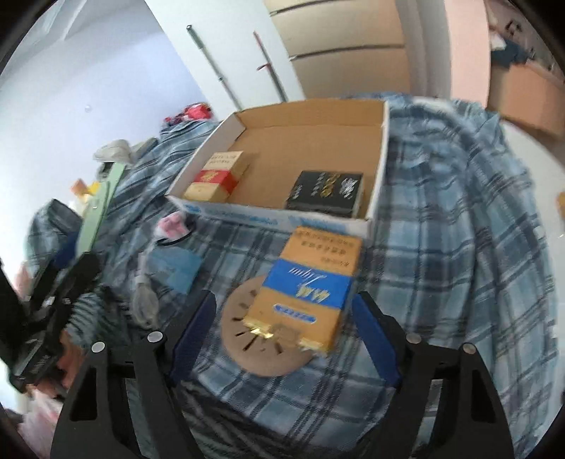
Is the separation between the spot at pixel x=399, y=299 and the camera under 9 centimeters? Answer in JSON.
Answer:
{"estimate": false}
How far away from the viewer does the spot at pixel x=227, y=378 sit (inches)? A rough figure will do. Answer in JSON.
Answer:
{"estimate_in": 6}
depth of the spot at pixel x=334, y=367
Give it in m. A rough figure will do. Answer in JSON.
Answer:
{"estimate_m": 0.13}
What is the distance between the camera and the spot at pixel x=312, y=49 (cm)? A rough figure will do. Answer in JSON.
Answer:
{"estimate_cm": 68}
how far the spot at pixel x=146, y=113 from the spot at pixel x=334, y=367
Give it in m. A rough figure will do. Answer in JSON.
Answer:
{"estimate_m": 3.22}
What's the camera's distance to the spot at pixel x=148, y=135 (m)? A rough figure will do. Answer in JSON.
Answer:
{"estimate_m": 2.28}
